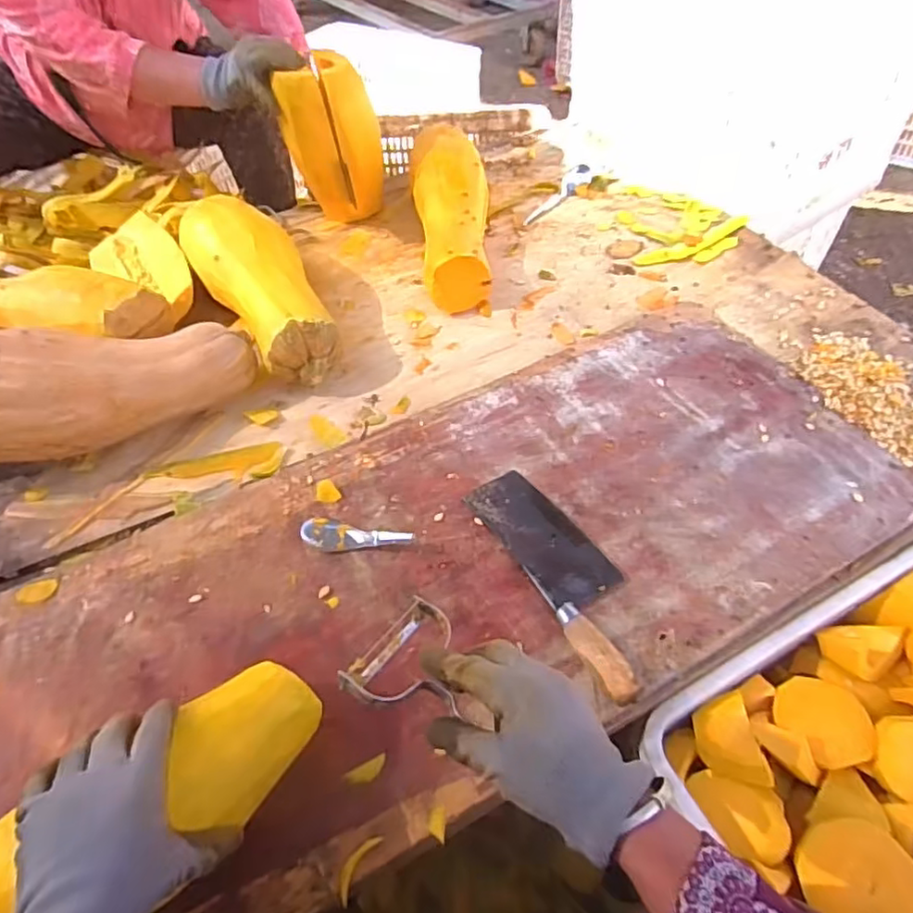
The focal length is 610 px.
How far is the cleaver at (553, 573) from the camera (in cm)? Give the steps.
Edges: (484, 484), (638, 695)
Physical size ≈ 25.9 cm
Size in the image = √((638 - 484)² + (695 - 484)²) = 261 px
Depth = focal length · physical size / size in the image = 610 · 25.9 / 261 = 60.5 cm
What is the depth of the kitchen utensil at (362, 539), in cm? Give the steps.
Edges: (301, 524), (412, 542)
Physical size ≈ 11.7 cm
Size in the image = √((412 - 301)² + (542 - 524)²) = 112 px
Depth = focal length · physical size / size in the image = 610 · 11.7 / 112 = 63.7 cm
